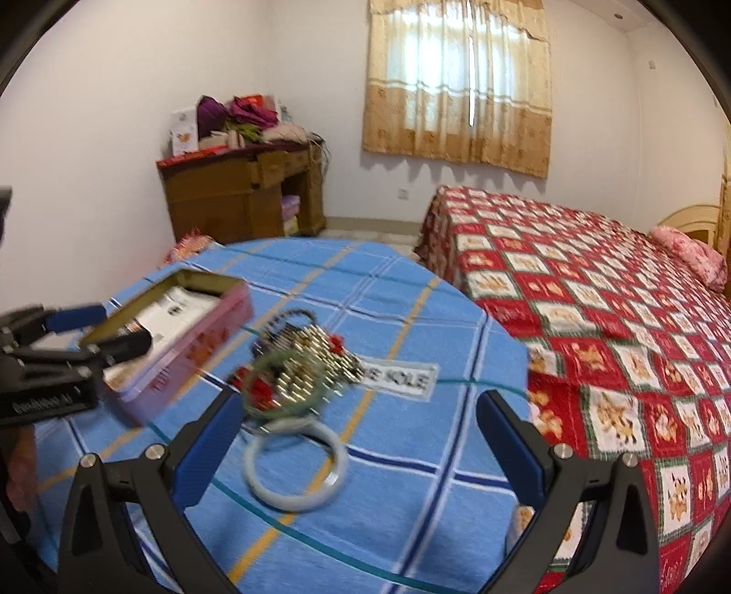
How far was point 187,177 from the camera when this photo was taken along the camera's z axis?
1110 mm

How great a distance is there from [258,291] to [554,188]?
2.41m

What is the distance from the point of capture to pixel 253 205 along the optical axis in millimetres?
1194

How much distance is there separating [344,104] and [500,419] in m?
2.32

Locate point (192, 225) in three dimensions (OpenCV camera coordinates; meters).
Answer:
(-0.881, -0.460, 1.264)

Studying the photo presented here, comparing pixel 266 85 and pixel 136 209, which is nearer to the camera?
pixel 136 209

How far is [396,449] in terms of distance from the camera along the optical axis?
0.18 metres

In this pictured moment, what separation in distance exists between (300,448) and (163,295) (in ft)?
0.99

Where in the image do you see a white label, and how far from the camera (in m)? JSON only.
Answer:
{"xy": [402, 379], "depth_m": 0.233}

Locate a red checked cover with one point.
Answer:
[617, 320]

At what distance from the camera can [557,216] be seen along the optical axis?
92.6 cm

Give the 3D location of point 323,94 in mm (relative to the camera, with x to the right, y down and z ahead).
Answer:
(-262, -1696, 1692)

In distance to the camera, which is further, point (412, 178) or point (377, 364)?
point (412, 178)

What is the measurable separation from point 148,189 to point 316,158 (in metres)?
1.25

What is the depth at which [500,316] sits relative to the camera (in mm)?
332

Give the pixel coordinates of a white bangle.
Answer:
(297, 466)

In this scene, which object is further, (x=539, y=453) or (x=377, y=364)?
(x=377, y=364)

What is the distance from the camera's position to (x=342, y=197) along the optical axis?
2204 millimetres

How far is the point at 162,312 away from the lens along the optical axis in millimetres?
319

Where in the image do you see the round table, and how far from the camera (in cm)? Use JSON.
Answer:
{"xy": [411, 503], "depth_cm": 13.7}

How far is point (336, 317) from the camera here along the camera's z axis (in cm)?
31.5
